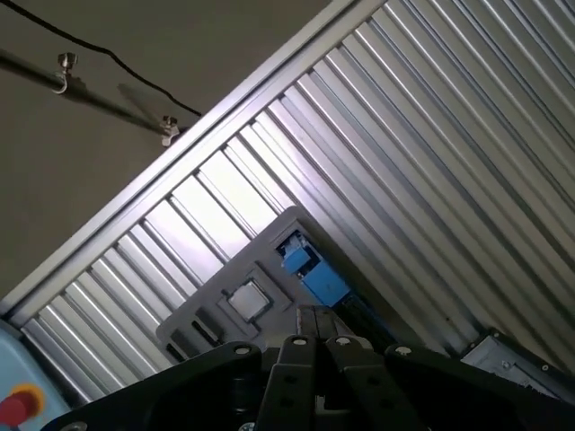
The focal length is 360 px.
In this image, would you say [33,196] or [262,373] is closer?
[262,373]

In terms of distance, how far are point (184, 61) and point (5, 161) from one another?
0.644 meters

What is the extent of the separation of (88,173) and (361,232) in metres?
1.017

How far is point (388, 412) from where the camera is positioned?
2.92 inches

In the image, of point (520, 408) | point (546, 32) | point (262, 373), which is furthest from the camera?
point (546, 32)

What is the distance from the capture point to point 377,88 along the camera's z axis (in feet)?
1.208

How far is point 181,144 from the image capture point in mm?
370

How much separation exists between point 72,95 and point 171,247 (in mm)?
264

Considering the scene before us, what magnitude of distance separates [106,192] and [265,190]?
0.902 m

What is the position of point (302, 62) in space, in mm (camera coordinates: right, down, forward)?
(14, -163, 366)

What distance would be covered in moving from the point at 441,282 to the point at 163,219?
0.998 ft

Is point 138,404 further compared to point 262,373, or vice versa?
point 262,373

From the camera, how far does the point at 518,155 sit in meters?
0.370

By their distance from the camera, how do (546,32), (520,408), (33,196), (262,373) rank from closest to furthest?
(520,408) → (262,373) → (546,32) → (33,196)

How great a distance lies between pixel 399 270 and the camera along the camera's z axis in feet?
1.244

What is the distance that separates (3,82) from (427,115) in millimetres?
1288

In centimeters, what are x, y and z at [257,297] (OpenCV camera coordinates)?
(-3.1, 7.9, 36.2)

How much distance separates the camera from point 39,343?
1.268 feet

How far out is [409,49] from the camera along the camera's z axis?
365 mm

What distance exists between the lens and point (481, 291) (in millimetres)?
380

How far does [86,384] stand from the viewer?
1.278 feet

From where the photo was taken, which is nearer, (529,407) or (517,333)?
(529,407)

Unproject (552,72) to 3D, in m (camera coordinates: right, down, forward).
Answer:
(0.274, -0.153, 0.364)
